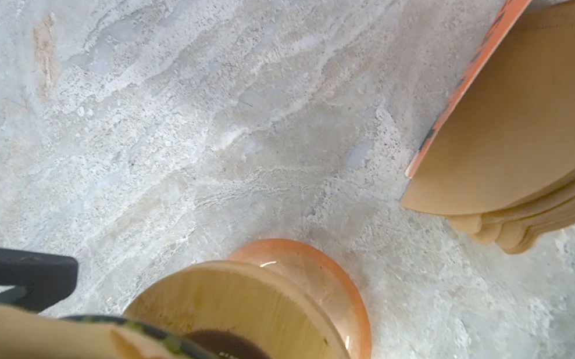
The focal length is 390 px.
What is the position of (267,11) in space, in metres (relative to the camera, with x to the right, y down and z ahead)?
(-0.011, -0.096, 0.241)

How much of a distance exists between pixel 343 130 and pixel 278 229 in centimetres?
6.9

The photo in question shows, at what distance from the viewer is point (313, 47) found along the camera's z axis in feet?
0.761

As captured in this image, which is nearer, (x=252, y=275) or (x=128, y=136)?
(x=252, y=275)

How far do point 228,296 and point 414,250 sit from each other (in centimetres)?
11.9

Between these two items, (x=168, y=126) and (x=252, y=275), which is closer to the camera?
(x=252, y=275)

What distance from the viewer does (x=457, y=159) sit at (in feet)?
0.612

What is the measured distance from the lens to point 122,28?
0.273m

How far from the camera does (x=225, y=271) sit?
0.459ft

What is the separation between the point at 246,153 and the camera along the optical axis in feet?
0.809

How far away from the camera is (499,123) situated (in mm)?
169

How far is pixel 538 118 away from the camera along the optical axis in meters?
0.151

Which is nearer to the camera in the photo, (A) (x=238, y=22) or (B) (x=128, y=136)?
(A) (x=238, y=22)

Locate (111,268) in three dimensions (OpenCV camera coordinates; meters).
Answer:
(-0.117, 0.056, 0.279)

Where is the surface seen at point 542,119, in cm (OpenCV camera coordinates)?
(10.4, -2.3, 14.8)

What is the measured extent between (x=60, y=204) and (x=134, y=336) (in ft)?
0.788

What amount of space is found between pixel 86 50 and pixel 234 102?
0.115 meters

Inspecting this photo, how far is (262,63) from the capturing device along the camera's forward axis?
0.796 ft

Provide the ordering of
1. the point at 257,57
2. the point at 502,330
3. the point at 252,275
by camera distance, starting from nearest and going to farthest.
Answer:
the point at 252,275
the point at 502,330
the point at 257,57

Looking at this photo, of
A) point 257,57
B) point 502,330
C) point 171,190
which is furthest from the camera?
point 171,190

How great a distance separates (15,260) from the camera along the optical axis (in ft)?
0.419

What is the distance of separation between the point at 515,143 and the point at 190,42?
7.85 inches

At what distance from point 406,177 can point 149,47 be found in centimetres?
18.4
